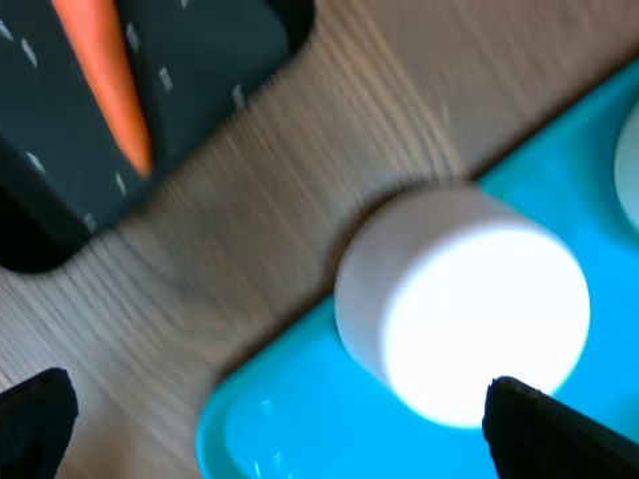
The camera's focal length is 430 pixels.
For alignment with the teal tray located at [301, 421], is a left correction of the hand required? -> No
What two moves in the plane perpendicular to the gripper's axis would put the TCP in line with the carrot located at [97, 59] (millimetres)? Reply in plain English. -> The alignment correction needed for the carrot located at [97, 59] in the tool frame is 85 millimetres to the left and 60 millimetres up.
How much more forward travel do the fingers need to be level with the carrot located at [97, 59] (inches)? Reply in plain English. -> The forward distance from the fingertips along the approach axis to the carrot located at [97, 59] is 5.7 inches.
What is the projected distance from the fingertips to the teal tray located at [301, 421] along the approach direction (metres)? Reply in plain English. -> Depth-wise, along the approach, the teal tray located at [301, 421] lies in front of the fingers by 0.108 metres.
